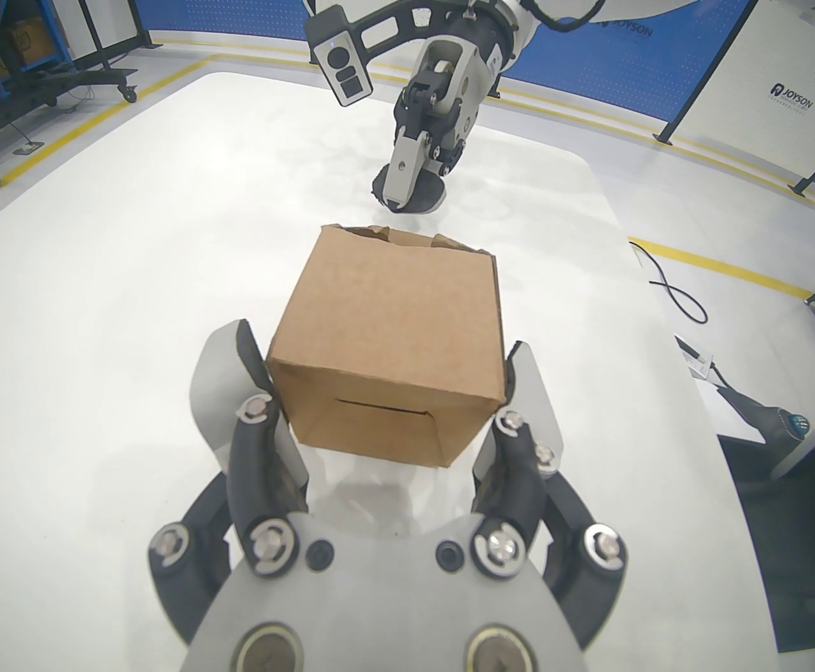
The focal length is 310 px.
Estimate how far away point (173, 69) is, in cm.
208.2
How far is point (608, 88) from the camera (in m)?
2.245
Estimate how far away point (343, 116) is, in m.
0.400
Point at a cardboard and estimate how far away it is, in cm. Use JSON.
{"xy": [386, 357], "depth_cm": 9.8}
